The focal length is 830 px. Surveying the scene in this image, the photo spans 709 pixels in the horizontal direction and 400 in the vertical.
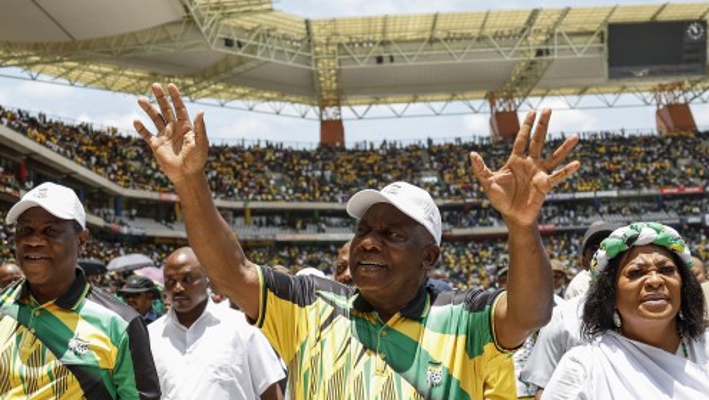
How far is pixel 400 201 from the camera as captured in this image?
245cm

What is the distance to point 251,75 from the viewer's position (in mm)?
38744

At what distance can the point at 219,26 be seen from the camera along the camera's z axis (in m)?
32.2

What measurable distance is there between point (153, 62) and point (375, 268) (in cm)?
3508

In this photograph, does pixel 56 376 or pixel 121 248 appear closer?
pixel 56 376

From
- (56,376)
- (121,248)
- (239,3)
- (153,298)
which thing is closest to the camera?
(56,376)

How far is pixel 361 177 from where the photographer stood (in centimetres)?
4878

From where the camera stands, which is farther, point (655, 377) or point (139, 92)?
point (139, 92)

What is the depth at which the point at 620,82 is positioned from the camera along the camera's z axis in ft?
139

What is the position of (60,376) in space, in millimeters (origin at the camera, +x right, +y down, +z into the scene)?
(-1003, 602, 2805)

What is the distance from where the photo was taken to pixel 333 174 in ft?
159

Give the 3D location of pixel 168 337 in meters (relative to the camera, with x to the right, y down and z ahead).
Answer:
(-1.02, 0.75, 4.50)

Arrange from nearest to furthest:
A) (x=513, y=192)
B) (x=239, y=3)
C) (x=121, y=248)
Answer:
1. (x=513, y=192)
2. (x=239, y=3)
3. (x=121, y=248)

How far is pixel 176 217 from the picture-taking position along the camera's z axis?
45857 mm

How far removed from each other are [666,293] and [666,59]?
1409 inches

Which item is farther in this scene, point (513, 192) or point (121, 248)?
point (121, 248)

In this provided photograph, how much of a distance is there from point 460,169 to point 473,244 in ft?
16.0

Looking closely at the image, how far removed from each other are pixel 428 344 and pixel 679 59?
36216mm

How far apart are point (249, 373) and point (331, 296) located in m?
2.02

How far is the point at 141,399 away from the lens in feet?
9.45

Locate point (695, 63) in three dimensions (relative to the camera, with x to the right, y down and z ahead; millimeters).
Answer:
(14442, -5745, 35550)

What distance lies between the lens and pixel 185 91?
40.3 metres

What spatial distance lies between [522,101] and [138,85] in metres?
20.1
